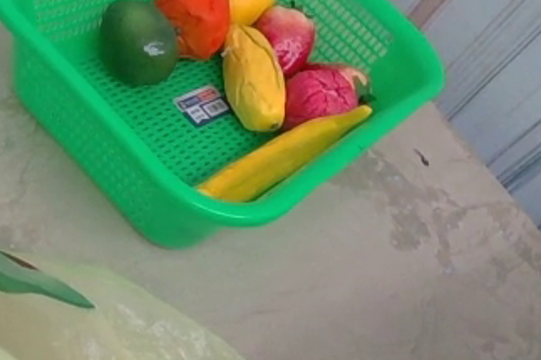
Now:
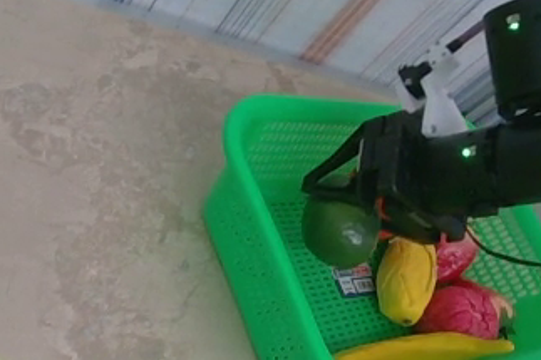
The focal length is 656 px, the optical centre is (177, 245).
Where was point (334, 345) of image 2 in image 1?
[201, 176]
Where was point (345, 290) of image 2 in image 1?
[197, 119]
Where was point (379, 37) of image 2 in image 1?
out of view
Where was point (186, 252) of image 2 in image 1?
[6, 130]
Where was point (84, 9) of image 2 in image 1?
out of view
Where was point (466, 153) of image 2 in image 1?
moved
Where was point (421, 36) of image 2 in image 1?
out of view
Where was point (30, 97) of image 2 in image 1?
out of view
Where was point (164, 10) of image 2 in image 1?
out of view
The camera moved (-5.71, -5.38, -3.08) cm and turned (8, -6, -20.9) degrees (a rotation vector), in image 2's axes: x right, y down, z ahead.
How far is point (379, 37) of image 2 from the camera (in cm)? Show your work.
Match in image 1: out of view, so can't triangulate
Estimated depth ≈ 79.7 cm
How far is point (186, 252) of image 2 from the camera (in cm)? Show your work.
Match in image 1: (6, 130)
Lens distortion: small
Without the rotation = (6, 130) rotated by (-8, 6, 20.9) degrees = (113, 183)
Parallax in x = 113 − 186 = -73 px
Pixels from centre = 113 − 177 = -64 px
Depth = (focal length × move right − pixels from centre × move ahead) / parallax = (656 × (-5.71) − (-64) × (-3.08)) / (-73) = (-3745.76 − 197.12) / (-73) = -3942.88 / (-73) = 54.0 cm
